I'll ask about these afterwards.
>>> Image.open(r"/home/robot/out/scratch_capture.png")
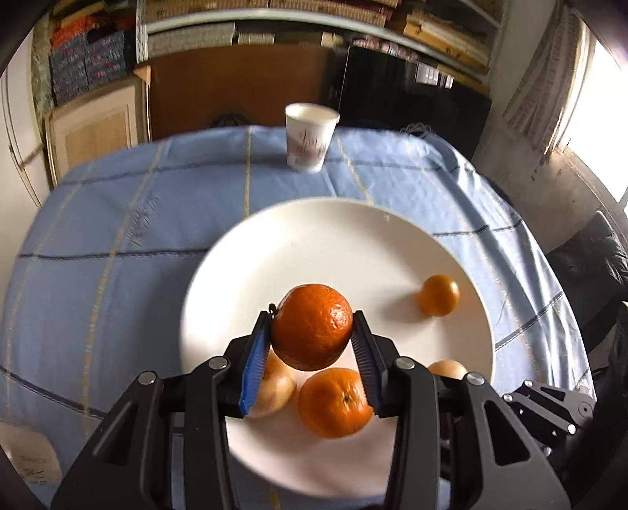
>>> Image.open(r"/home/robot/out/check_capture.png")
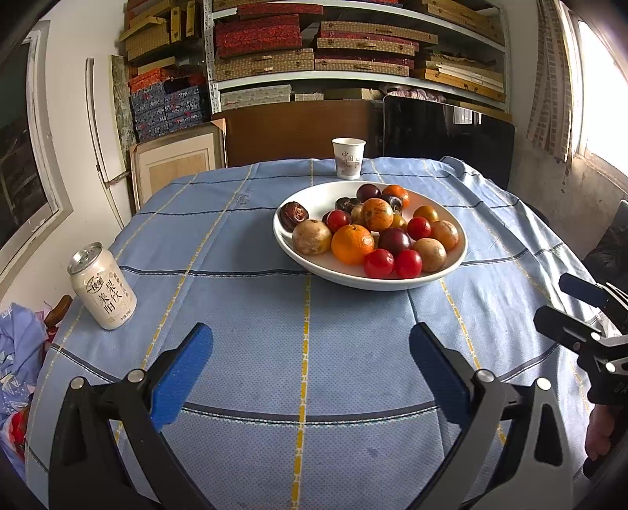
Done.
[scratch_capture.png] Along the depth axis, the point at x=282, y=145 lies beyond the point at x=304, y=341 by 26.5 centimetres.
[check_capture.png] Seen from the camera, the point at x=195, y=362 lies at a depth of 9.0 centimetres.
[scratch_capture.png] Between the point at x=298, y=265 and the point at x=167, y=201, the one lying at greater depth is the point at x=167, y=201.
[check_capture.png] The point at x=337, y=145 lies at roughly 47.1 centimetres from the camera.
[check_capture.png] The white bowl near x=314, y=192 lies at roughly 38.1 centimetres from the camera.
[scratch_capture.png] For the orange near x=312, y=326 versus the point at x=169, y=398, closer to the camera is the point at x=169, y=398.
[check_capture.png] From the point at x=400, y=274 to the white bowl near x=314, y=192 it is 20.9 centimetres.
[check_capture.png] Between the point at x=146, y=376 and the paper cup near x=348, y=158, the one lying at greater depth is the paper cup near x=348, y=158.
